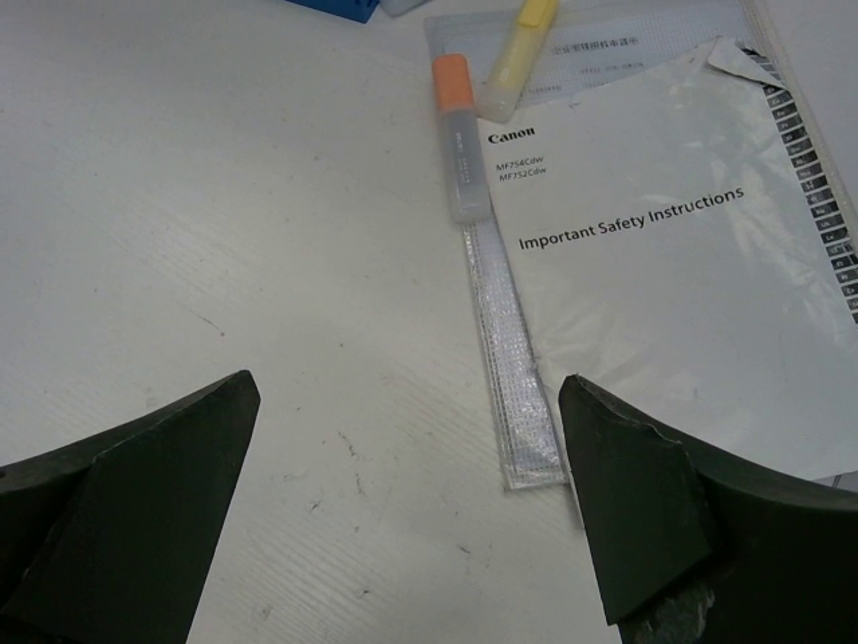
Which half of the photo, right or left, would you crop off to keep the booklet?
Left.
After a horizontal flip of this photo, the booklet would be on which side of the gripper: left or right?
Left.
